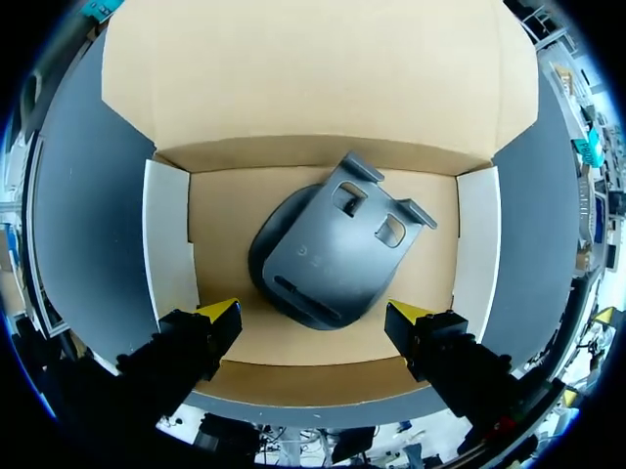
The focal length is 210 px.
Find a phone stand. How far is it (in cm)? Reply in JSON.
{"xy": [328, 258], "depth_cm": 9.7}
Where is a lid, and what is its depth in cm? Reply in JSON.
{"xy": [324, 78], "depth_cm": 6.4}
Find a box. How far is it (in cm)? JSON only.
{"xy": [169, 234], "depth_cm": 9.9}
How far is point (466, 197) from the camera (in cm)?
10.9
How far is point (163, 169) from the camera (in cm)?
9.1
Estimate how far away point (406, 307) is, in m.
0.087
